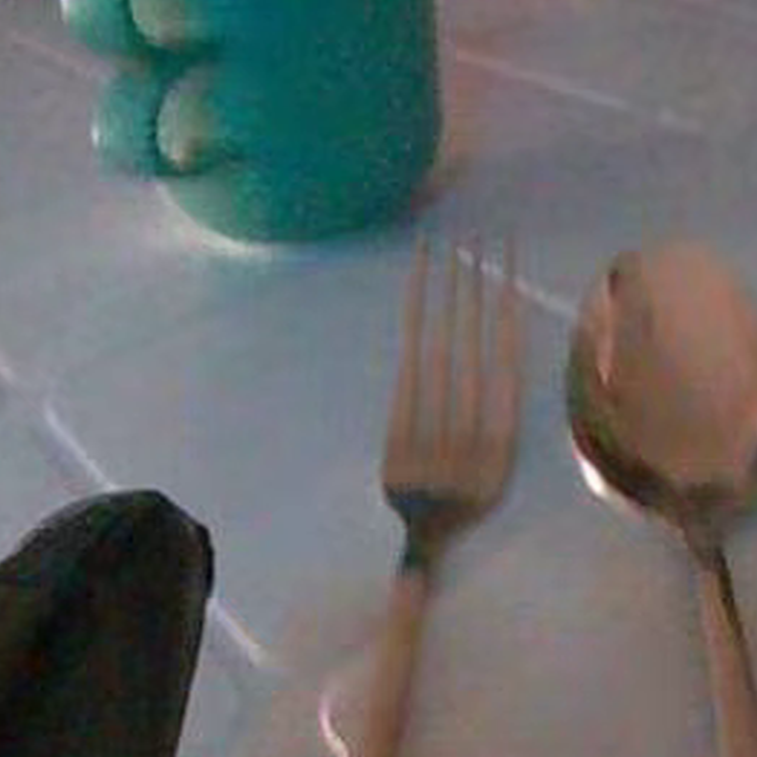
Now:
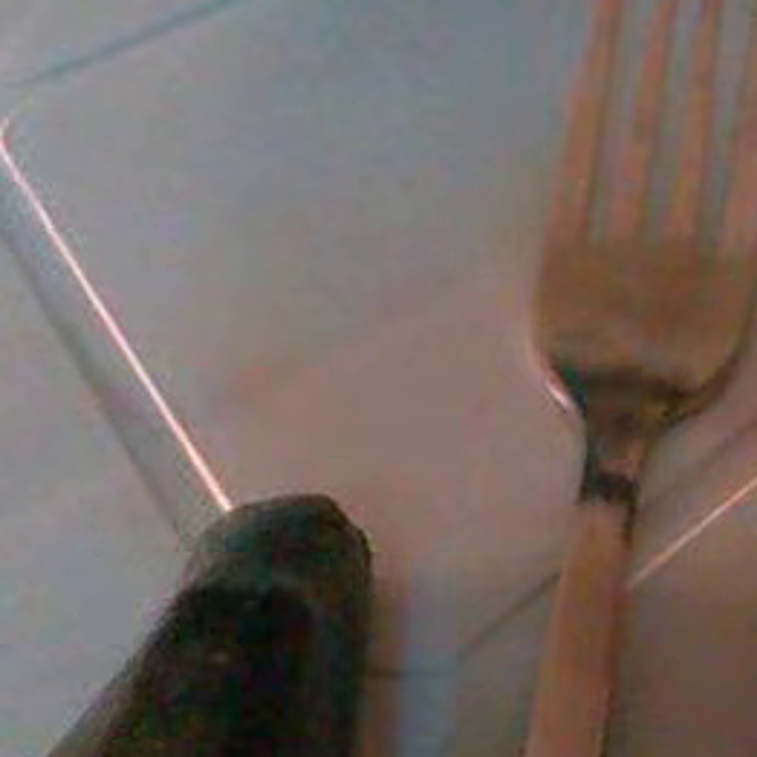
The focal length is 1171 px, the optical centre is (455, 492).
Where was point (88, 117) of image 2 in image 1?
[103, 396]
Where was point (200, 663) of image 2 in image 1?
on the gripper
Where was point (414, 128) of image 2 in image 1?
[309, 384]
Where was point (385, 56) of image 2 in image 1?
[291, 345]
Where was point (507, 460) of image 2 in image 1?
[364, 556]
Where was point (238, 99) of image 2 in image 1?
[198, 378]
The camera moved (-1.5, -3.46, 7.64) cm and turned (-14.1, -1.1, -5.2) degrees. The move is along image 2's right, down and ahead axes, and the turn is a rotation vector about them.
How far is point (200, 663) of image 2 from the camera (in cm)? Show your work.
Match in image 1: it moves with the camera, so can't triangulate
Depth by eye: about 7.5 cm
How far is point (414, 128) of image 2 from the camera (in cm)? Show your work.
Match in image 1: (309, 384)
Lens distortion: small
Corrected for the turn = (309, 384) rotated by (14.1, 1.1, 5.2) degrees = (349, 68)
Parallax in x = 349 - 414 = -65 px
Pixels from centre = 349 - 455 = -106 px
Depth = (focal length * move right - pixels from centre * move ahead) / parallax = (1171 * (-1.5) - (-106) * 7.64) / (-65) = (-1756.5 - (-809.84)) / (-65) = -946.66 / (-65) = 14.6 cm
